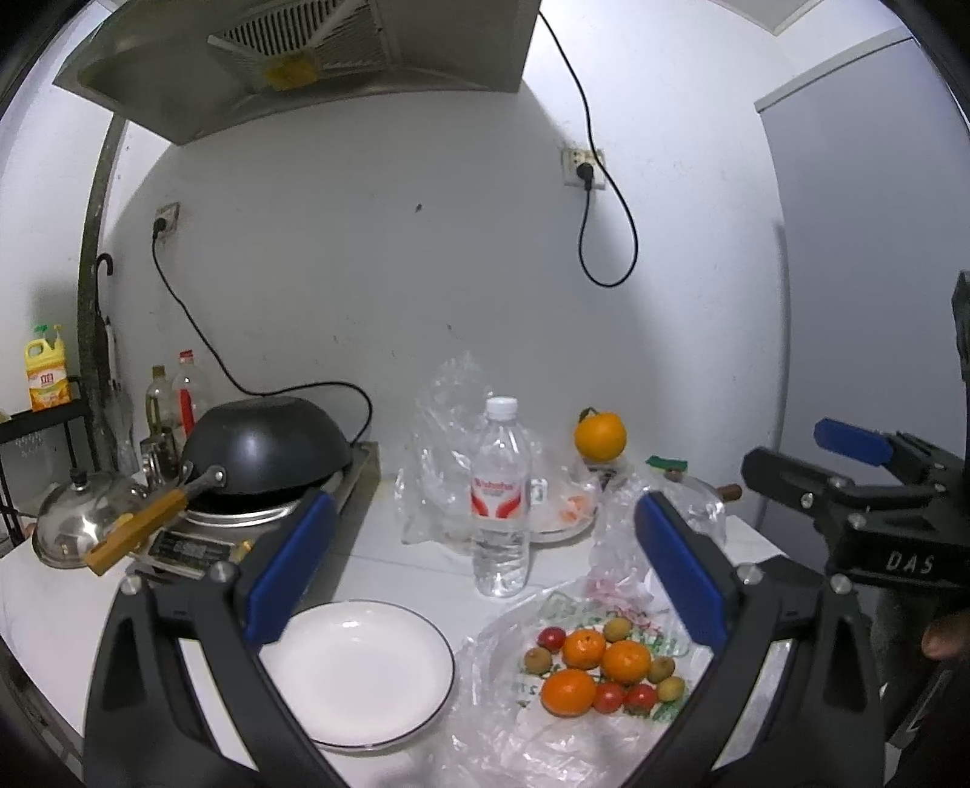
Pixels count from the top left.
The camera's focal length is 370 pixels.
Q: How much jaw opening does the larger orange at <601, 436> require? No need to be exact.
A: 0.10 m
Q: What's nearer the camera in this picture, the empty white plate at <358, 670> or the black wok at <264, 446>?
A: the empty white plate
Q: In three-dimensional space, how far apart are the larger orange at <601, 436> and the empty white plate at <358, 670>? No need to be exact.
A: 0.51 m
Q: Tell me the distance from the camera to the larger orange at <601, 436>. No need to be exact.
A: 0.62 m
